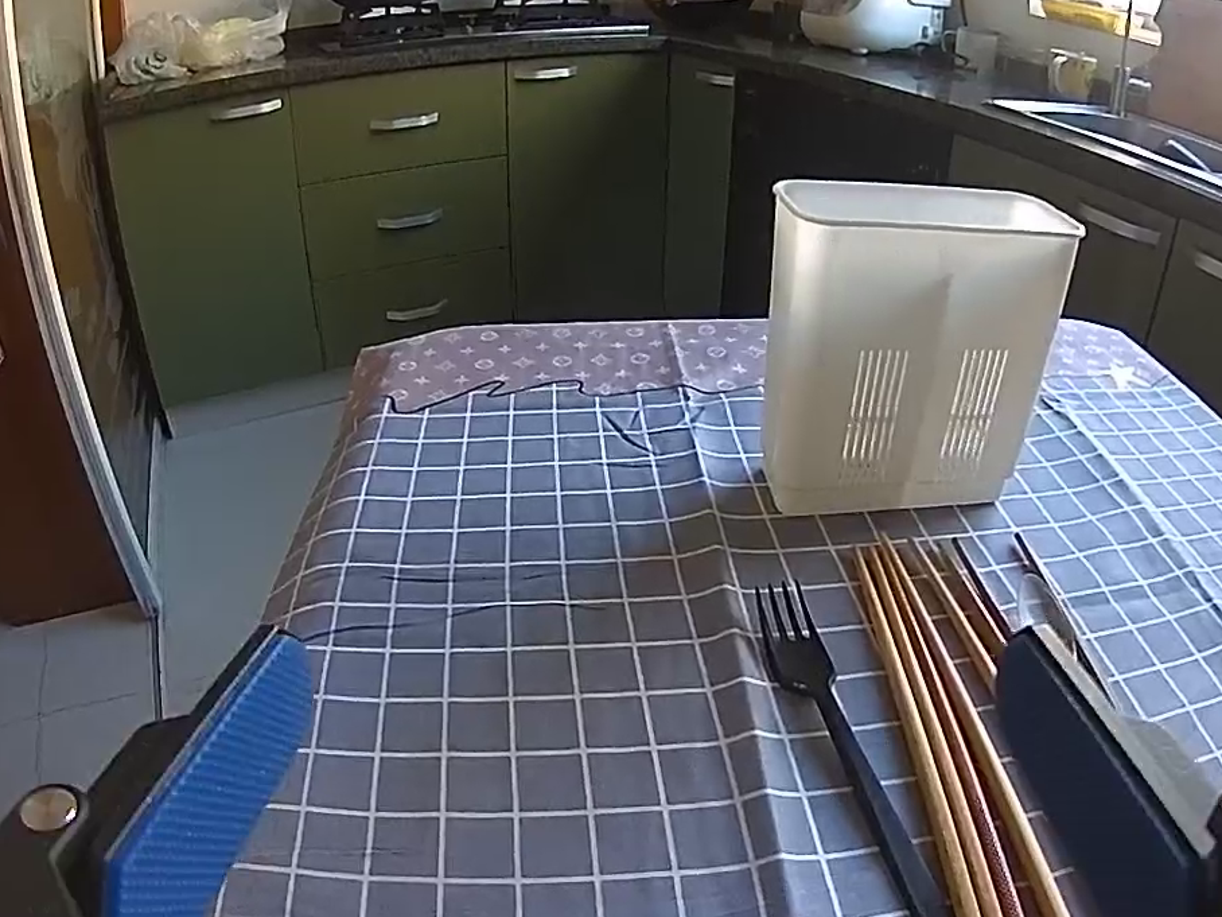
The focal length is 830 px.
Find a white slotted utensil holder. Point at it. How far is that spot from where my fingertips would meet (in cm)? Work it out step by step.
Where the fingertips would meet: pixel (648, 622), depth ≈ 13.1 cm
White slotted utensil holder: pixel (922, 364), depth ≈ 37.1 cm
Ahead = object depth − fingertip depth = 37.1 − 13.1 = 24.0 cm
Right of the fingertips ≈ 12.7 cm
Down from the fingertips ≈ -5.4 cm
Distance = √(ahead² + right² + down²) = √(24.0² + 12.7² + (-5.4)²) = 27.7 cm
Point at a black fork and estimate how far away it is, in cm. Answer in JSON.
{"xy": [841, 757], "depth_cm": 28.5}
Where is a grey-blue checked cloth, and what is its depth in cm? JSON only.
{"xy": [525, 737], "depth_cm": 29.4}
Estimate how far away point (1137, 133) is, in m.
1.21
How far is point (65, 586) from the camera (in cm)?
116.3
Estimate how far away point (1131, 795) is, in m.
0.07
